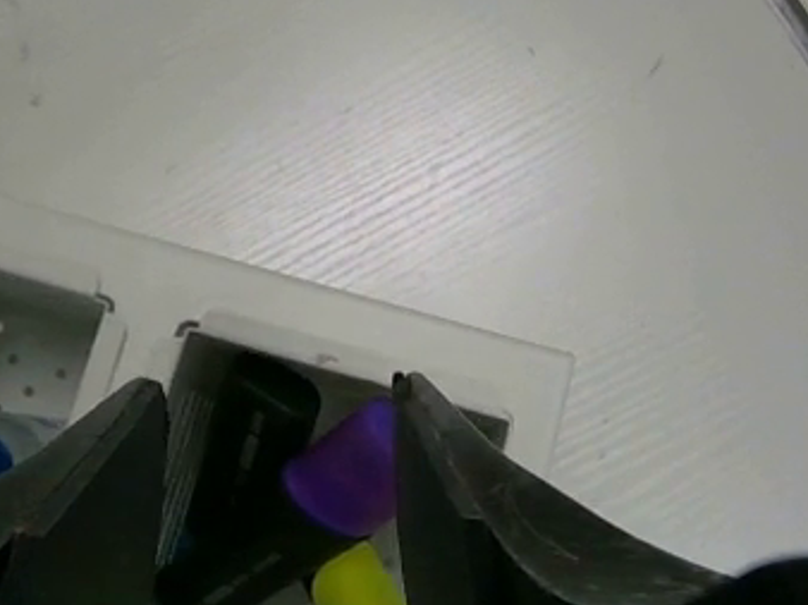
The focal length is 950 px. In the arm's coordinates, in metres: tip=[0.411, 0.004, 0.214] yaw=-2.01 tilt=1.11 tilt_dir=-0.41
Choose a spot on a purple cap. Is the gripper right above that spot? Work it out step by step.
Purple cap: at (340, 481)
Spot straight below the gripper: (309, 432)
Error right in the picture: about 0.006 m
Error up in the picture: about -0.011 m
Picture right, in the arm's axes = (cos(yaw), sin(yaw)) = (cos(-2.01), sin(-2.01)) = (-0.425, -0.905)
Picture up, in the arm's axes = (-sin(yaw), cos(yaw)) = (0.905, -0.425)
Move = error right * picture right + error up * picture up = 0.006 * (-0.425, -0.905) + (-0.011) * (0.905, -0.425) = (-0.013, -0.001) m
Target = tip + move = (0.411, 0.004) + (-0.013, -0.001) = (0.398, 0.003) m
Length of the move = sqrt((-0.013)^2 + (-0.001)^2) = 0.013 m
Lined up (within 0.02 m)? 0.013 < 0.02, so yes
